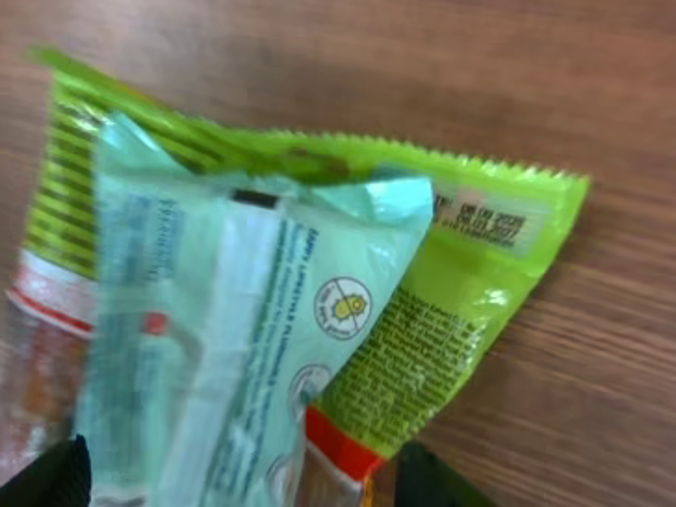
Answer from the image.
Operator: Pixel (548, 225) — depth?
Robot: 14.6 centimeters
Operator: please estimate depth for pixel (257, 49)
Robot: 16.9 centimeters
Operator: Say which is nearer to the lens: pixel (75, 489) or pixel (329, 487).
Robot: Pixel (75, 489)
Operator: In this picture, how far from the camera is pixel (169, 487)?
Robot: 12.9 centimeters
